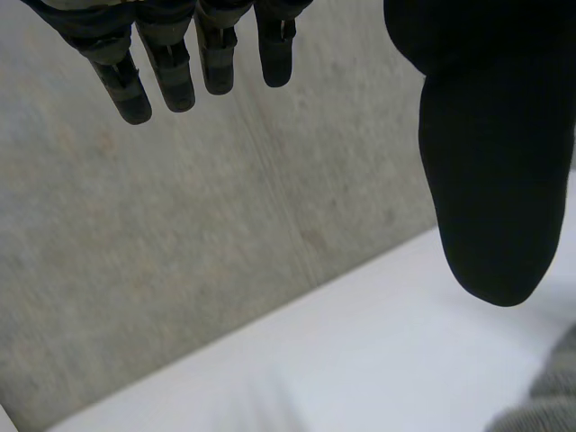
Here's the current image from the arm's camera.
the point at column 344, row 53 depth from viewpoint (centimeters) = 70.1
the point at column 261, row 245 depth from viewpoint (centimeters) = 68.3
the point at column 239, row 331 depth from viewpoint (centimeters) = 67.0
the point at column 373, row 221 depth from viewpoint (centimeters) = 75.1
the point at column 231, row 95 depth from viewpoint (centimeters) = 64.4
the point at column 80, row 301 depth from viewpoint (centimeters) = 59.5
